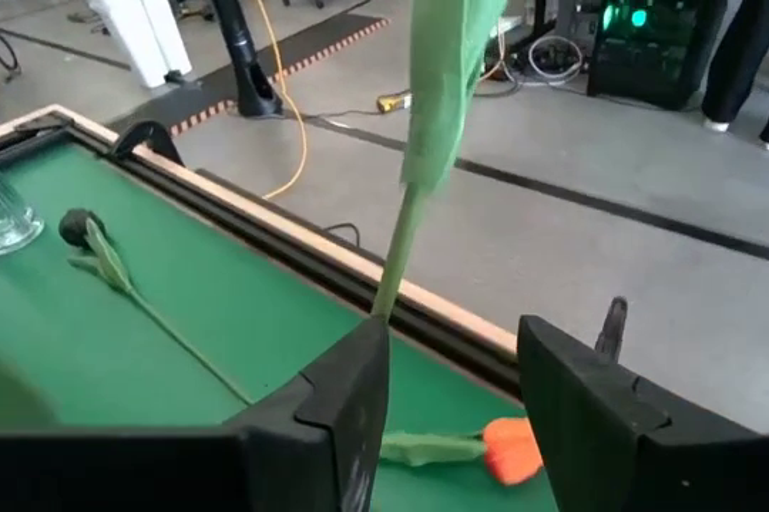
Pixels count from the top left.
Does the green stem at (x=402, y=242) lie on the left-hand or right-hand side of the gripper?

left

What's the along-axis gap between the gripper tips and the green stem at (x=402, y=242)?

1.5 centimeters

